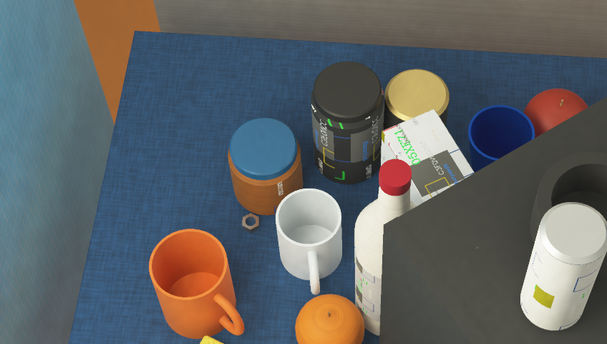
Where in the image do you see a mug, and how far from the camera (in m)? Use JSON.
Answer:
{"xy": [308, 227], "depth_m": 1.424}

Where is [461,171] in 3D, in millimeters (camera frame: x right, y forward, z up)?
(164, 1260, 0)

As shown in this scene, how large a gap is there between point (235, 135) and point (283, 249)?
0.465 feet

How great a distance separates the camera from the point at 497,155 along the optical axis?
1.463 metres

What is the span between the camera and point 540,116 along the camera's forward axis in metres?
1.413

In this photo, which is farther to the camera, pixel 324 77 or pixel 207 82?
pixel 207 82

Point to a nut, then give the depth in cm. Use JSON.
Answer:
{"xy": [248, 218], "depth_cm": 143.1}

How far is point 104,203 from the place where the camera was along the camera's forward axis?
1.456m

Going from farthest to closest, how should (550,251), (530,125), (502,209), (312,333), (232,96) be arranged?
(232,96) > (530,125) > (312,333) > (502,209) > (550,251)

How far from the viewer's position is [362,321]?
4.318 ft

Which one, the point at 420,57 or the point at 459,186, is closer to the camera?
the point at 459,186

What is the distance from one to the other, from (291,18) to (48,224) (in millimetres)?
471

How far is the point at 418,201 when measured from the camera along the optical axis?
1263 mm

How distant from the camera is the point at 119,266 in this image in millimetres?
1412

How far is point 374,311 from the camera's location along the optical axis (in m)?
1.303

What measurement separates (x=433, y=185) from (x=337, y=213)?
0.464 feet

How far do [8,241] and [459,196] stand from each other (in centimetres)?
55.8

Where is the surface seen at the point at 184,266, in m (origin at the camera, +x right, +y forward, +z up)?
(-0.136, 1.379, -0.107)

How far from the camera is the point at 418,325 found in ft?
3.703
